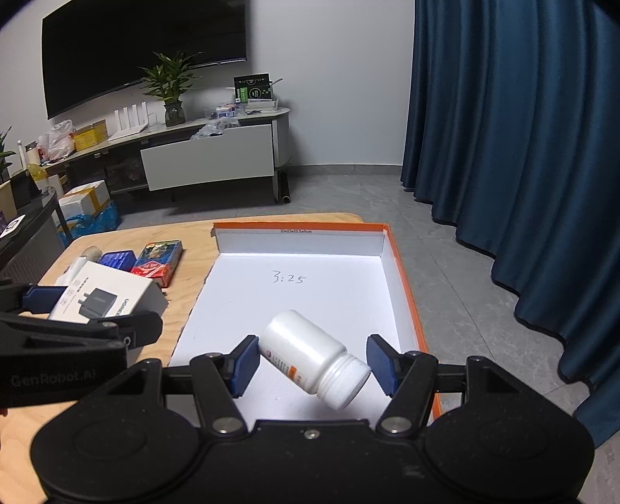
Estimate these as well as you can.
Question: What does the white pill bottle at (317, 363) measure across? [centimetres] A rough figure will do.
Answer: Best guess: 3 cm.

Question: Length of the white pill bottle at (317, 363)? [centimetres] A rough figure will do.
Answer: Best guess, 5 cm.

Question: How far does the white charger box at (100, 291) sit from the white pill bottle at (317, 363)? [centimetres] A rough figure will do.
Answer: My estimate is 13 cm.

